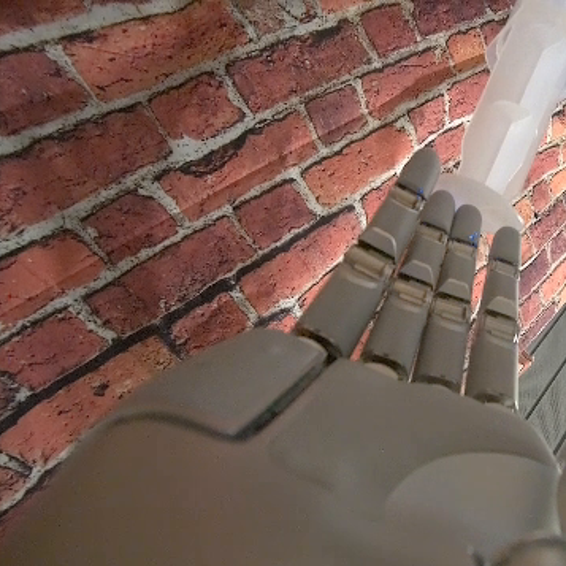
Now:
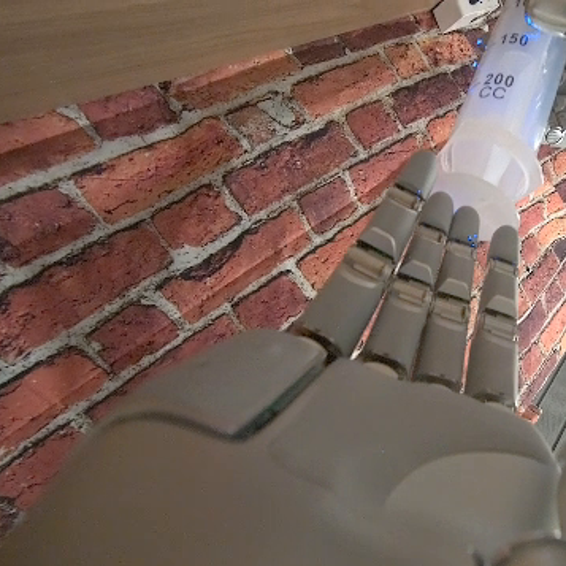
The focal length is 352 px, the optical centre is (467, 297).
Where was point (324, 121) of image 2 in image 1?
[337, 18]
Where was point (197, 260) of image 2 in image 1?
[197, 155]
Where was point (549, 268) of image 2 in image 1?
[557, 218]
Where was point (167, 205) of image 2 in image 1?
[165, 89]
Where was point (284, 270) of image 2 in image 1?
[288, 178]
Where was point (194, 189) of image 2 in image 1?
[194, 75]
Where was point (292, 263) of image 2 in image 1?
[297, 172]
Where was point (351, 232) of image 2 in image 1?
[359, 147]
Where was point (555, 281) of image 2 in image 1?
[562, 232]
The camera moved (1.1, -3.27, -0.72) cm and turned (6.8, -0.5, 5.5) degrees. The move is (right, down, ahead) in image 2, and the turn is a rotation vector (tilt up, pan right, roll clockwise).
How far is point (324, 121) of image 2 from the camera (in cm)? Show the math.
In image 1: (337, 18)
Lens distortion: small, but non-square pixels can throw off triangulation
Depth by eye ~ 56.1 cm
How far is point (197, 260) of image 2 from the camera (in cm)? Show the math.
In image 1: (197, 155)
Lens distortion: small, but non-square pixels can throw off triangulation
Depth by eye ~ 46.1 cm
